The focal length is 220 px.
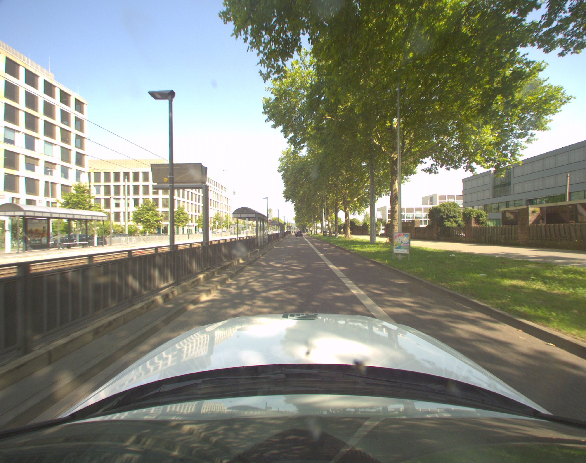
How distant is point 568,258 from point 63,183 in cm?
6810

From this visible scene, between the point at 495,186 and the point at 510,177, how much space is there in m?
3.82

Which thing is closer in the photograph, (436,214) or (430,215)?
(436,214)

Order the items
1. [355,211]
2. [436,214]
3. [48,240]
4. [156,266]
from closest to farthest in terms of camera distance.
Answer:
[156,266] < [48,240] < [436,214] < [355,211]

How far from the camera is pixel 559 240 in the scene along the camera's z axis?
12.8 m

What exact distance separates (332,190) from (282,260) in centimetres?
2288

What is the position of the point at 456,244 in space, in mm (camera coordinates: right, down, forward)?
(13065, 1139, 17956)

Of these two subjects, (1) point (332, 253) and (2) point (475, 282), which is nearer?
(2) point (475, 282)

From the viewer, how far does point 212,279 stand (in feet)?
22.0

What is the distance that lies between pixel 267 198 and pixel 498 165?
18.3m

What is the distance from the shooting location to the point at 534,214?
47.1ft

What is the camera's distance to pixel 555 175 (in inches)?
1661

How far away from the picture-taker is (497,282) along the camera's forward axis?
5.62 meters

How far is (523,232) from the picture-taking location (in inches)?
582

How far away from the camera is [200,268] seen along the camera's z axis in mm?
6434

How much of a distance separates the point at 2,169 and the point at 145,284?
5434 centimetres

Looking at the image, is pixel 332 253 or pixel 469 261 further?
pixel 332 253

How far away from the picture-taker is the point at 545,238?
1355 cm

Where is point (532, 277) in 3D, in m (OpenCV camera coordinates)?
(6.16, 1.21, 5.75)

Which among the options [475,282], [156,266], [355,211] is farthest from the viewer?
[355,211]

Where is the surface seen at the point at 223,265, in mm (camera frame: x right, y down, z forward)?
(-2781, 1311, 8253)

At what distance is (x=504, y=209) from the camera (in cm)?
1744

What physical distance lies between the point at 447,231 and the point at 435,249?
10699mm
